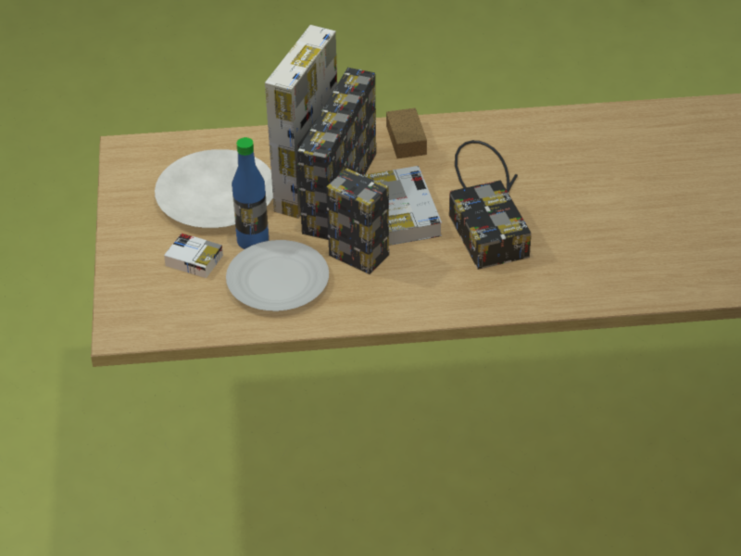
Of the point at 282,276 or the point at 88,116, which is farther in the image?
the point at 88,116

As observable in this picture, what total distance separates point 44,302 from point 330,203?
1.340 meters

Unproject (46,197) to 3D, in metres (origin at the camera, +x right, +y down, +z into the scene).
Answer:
(-0.848, -0.210, 4.345)

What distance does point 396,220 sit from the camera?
306.1 centimetres

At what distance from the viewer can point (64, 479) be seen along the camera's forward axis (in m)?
3.652

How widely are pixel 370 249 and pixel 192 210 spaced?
0.384m

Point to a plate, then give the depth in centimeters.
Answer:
(277, 275), 300.1 centimeters

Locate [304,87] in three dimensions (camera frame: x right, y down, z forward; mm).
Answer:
(-118, -340, 2965)

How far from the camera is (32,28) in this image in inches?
193.11

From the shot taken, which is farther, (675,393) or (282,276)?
(675,393)

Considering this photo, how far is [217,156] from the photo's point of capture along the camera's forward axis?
3231mm

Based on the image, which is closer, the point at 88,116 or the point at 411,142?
the point at 411,142

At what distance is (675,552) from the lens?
137.24 inches

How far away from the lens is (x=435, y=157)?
3.244 meters

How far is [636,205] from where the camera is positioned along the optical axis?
3.134 metres

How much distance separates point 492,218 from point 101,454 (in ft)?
3.880

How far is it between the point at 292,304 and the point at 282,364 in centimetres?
97.9

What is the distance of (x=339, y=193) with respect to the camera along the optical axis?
291.7 cm
